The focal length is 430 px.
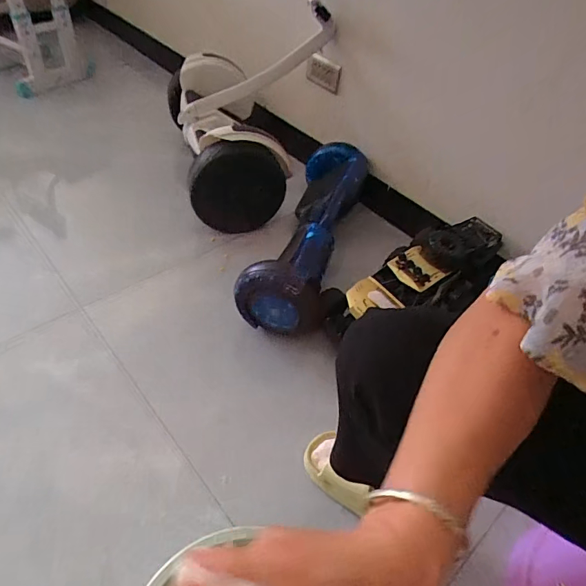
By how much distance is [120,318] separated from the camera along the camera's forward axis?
0.880m

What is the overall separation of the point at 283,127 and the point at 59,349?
965mm

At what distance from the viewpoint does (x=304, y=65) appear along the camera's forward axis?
44.77 inches

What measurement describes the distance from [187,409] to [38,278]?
2.642 ft

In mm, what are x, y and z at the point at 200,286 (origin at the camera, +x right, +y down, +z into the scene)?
(-218, -15, 1013)

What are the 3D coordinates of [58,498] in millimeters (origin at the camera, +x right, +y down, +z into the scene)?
(-350, 307, 644)

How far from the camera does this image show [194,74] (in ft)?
4.483

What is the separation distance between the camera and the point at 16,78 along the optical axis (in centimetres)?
175.6

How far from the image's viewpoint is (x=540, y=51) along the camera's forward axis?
0.776 meters

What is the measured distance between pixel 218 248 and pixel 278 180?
0.786 feet

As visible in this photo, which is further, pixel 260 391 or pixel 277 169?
pixel 277 169

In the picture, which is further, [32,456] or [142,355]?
[142,355]

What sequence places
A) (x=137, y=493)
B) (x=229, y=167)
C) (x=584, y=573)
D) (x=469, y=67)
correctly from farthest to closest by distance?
1. (x=229, y=167)
2. (x=469, y=67)
3. (x=137, y=493)
4. (x=584, y=573)

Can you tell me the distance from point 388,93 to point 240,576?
1046 millimetres

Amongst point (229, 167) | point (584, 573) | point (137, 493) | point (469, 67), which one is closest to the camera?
point (584, 573)

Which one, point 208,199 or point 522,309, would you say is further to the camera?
point 208,199

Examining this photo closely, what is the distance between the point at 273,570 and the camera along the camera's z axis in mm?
194

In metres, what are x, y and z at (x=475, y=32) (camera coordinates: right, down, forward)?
(0.298, -0.426, 0.704)

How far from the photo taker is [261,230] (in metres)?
1.151

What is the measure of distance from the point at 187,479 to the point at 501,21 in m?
0.893

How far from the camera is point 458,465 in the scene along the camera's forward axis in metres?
0.246

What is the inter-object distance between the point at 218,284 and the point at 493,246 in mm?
634

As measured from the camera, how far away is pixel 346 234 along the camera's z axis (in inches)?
44.05
